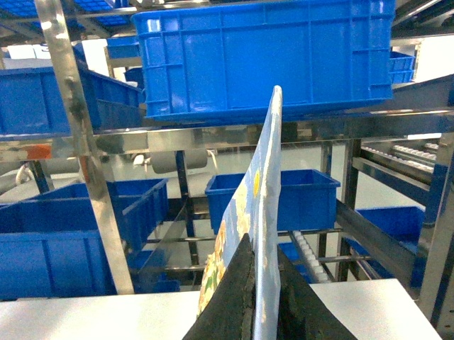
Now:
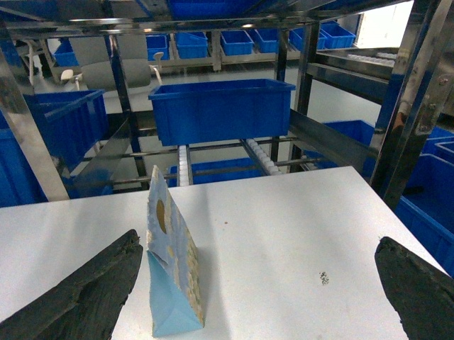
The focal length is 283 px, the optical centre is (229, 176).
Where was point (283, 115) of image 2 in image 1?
[329, 211]
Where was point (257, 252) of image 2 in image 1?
out of view
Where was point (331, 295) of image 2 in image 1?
out of view
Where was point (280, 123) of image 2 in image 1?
[326, 219]
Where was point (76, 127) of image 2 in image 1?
[143, 217]
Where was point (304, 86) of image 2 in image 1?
[351, 177]
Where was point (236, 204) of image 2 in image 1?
hidden
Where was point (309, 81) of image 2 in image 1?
[355, 174]
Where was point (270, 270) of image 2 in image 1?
out of view
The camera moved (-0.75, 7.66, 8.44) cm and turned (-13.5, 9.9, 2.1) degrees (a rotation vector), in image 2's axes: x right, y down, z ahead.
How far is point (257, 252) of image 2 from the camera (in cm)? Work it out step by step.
Match in image 1: out of view, so can't triangulate
Estimated depth: about 40.8 cm
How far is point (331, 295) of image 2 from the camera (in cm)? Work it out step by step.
Match in image 1: out of view, so can't triangulate
Estimated depth: about 34.7 cm
